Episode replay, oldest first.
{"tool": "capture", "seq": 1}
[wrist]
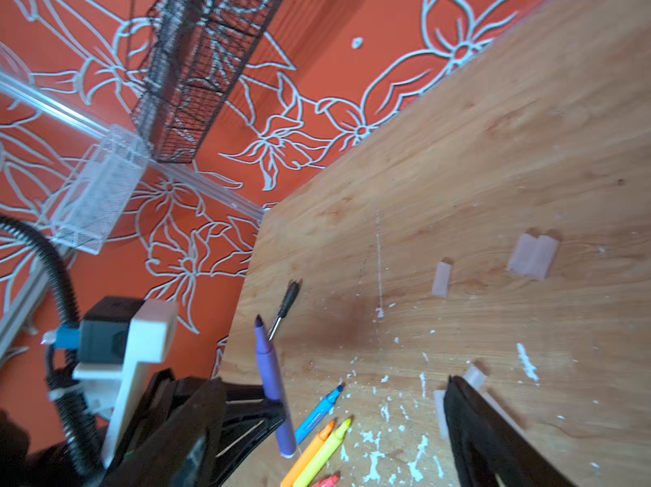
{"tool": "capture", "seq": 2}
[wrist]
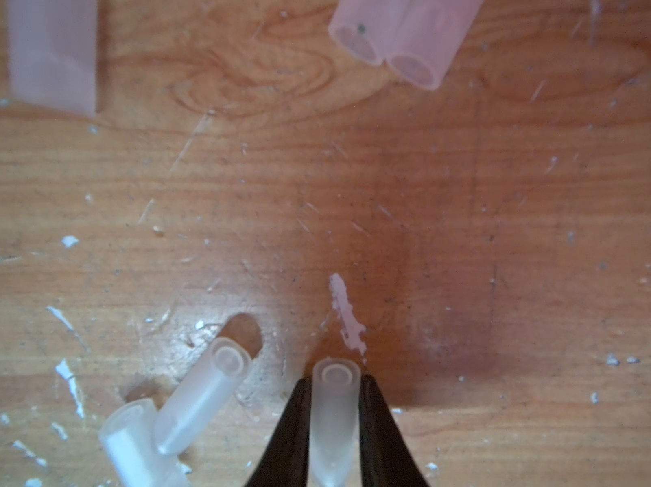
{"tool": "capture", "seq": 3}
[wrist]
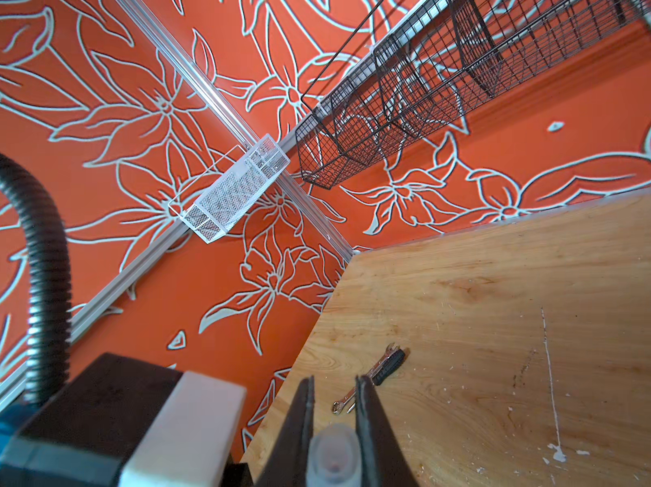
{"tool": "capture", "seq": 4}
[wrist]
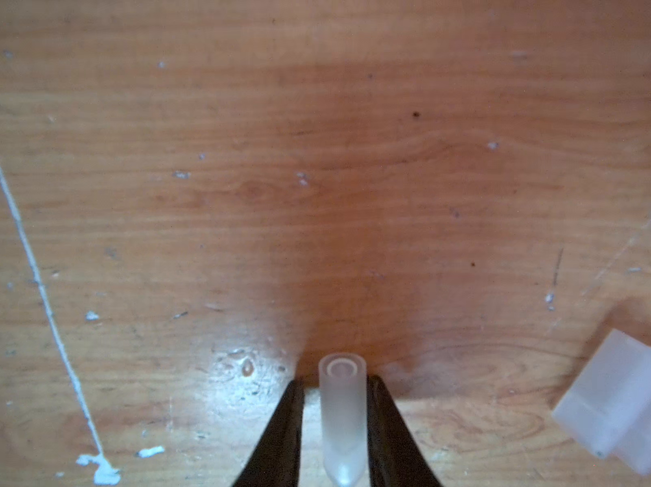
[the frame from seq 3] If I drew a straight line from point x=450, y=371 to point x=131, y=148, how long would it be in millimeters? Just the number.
774
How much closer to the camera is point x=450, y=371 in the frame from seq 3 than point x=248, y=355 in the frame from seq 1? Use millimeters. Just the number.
223
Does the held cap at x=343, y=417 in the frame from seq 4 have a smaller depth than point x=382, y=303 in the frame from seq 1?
yes
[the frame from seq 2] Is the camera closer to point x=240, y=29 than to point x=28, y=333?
yes
